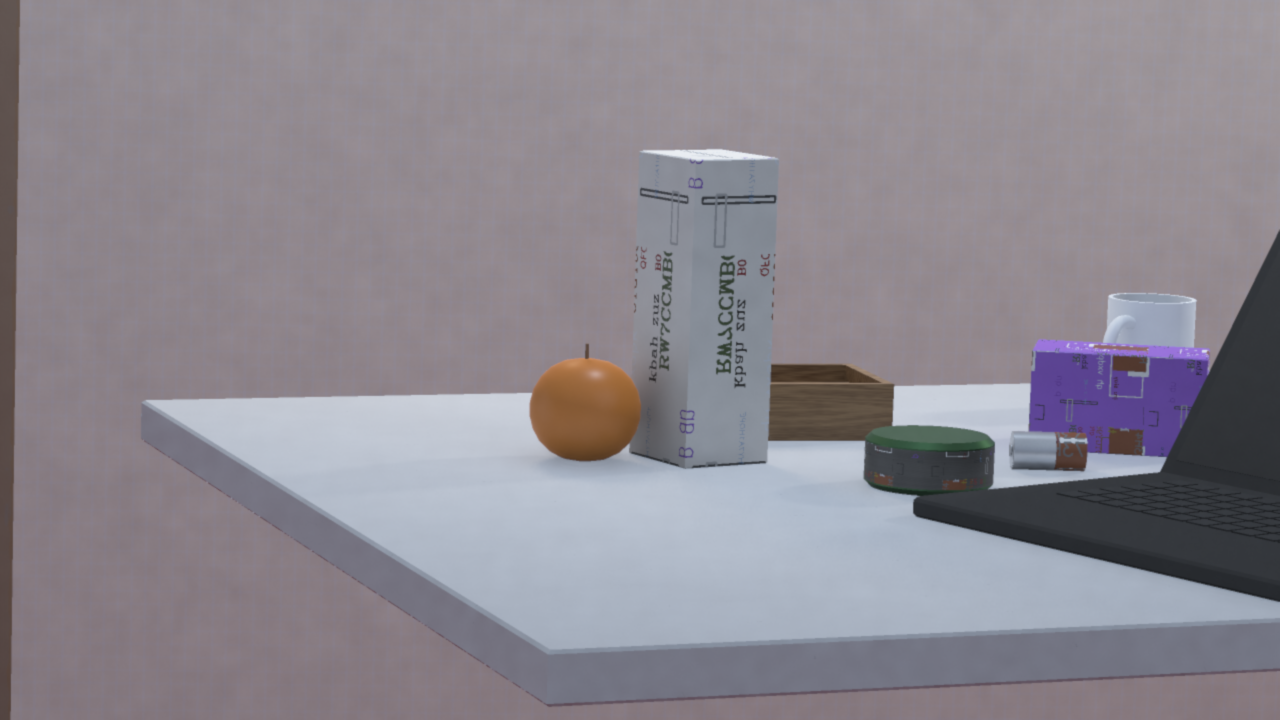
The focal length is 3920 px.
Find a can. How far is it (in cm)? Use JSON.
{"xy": [928, 460], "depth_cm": 252.3}
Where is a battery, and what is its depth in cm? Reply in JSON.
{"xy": [1048, 451], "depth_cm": 264.0}
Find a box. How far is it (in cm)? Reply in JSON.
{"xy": [704, 306], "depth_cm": 259.8}
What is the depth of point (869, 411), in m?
2.756
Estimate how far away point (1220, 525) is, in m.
2.381
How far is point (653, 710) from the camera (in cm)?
523.4
